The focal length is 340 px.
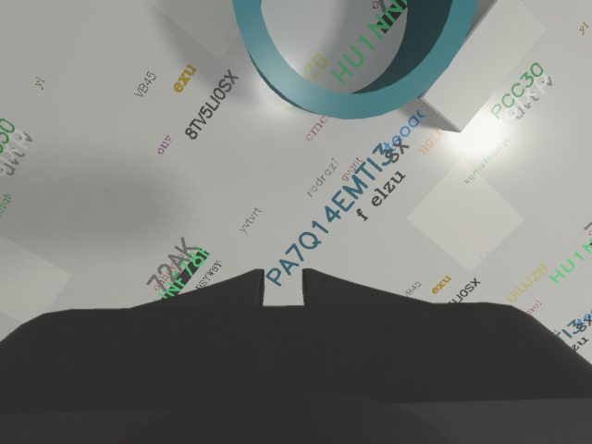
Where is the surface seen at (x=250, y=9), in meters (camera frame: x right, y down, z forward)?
(-0.017, -0.080, 0.128)

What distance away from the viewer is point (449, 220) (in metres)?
0.217

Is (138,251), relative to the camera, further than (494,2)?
Yes

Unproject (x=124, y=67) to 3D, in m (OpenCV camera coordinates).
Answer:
(-0.088, -0.079, 0.174)

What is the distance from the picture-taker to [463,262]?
22.9 cm

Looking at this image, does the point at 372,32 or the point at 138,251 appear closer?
the point at 372,32

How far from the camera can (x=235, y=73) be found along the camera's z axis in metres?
0.179

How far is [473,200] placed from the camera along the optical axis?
0.214m

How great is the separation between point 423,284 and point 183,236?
0.529 ft

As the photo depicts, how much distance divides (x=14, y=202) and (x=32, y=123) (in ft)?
0.156

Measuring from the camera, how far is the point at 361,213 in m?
0.211

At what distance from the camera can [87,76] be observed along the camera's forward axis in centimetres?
17.4

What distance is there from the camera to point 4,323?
0.712ft

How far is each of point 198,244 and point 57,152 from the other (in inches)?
3.56

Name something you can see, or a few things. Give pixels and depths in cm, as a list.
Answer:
- block (480, 63): 16.6 cm

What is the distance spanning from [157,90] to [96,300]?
13.7 cm

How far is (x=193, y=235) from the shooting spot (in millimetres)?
207

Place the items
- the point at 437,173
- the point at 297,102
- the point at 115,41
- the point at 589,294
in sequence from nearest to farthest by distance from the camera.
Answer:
the point at 297,102 → the point at 115,41 → the point at 437,173 → the point at 589,294
